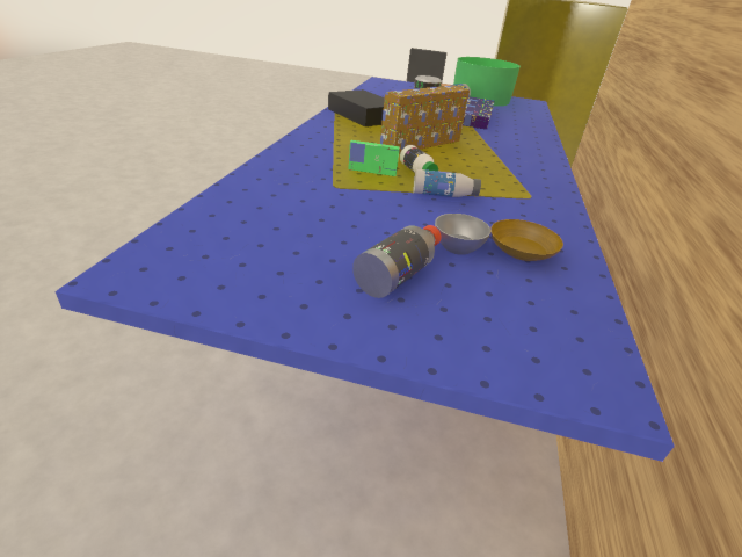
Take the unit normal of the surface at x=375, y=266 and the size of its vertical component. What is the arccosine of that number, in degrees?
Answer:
90 degrees
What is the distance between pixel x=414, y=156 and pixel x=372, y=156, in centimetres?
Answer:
8.4 cm
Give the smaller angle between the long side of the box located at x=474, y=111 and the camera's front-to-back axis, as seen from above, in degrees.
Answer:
13 degrees
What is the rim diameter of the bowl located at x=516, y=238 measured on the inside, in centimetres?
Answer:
10.2 cm
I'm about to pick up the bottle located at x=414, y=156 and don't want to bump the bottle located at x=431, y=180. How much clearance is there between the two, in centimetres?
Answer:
3.1 cm
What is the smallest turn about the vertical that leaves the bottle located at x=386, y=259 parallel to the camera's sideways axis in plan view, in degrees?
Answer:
53 degrees
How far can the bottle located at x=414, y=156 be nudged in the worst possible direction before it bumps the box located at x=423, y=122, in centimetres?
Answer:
6.2 cm
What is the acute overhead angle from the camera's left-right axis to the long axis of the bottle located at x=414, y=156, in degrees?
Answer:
64 degrees
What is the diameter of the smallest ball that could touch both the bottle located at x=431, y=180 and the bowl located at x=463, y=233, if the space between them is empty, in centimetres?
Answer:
12.3 cm
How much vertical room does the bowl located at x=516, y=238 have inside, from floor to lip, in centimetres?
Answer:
2.1 cm
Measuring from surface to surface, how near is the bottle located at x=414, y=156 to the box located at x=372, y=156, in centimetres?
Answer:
2.8 cm
